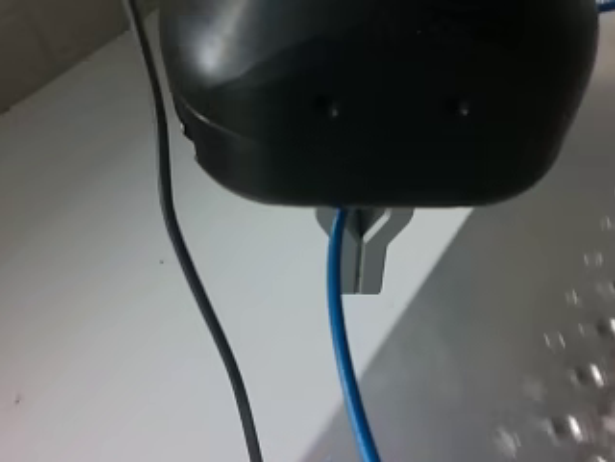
Q1. From this vantage point, how far off is pixel (508, 430)?
Options: 0.079 m | 0.114 m | 0.165 m | 0.055 m
A1. 0.165 m

Q2. For my depth test, please say which of pixel (529, 307) and pixel (487, 428) is the farther object.
Options: pixel (487, 428) | pixel (529, 307)
A2. pixel (529, 307)

Q3. Could you estimate how far pixel (541, 305) is from the camera?
Options: 0.098 m | 0.195 m | 0.049 m | 0.025 m
A3. 0.195 m

Q4. Which one is deeper in the image, pixel (575, 345) or pixel (6, 43)?
Options: pixel (575, 345) | pixel (6, 43)
A4. pixel (6, 43)

Q5. If I'm looking through this camera, how far away is pixel (606, 253)?
Options: 0.428 m | 0.297 m | 0.206 m
A5. 0.206 m

Q6. Not the pixel distance, the real one: how far is pixel (575, 345) from pixel (487, 428)?
Options: 0.041 m | 0.112 m | 0.068 m | 0.025 m
A6. 0.041 m

Q7. What's the distance between pixel (529, 307) and pixel (6, 43)?
Options: 4.611 m | 9.382 m | 2.266 m | 19.088 m
A7. 2.266 m

